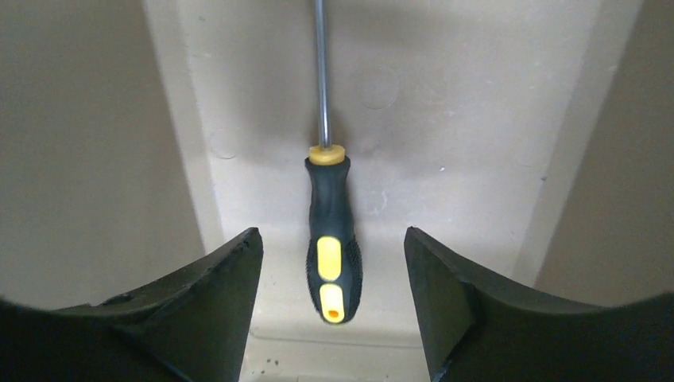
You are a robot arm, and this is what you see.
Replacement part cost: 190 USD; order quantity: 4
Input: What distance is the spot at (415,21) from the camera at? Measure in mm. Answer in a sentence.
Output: The spot at (415,21) sits about 137 mm away.
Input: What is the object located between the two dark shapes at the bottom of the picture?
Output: A screwdriver handle
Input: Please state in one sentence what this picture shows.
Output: The picture shows a black and yellow screwdriver lying in a pale container, with two dark gripper fingers in the foreground.
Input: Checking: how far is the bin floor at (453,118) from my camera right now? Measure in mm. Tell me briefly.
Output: About 157 mm.
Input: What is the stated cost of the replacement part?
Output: The stated cost of the replacement part is 190 USD.
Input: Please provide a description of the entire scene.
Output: A screwdriver with a black and yellow handle and a metal shaft lies on the floor of a pale, box-like container. The sides of the container rise to the left and right. Two dark gripper fingers extend into view from the lower corners.
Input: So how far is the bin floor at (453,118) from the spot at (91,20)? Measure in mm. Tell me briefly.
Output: Around 142 mm.
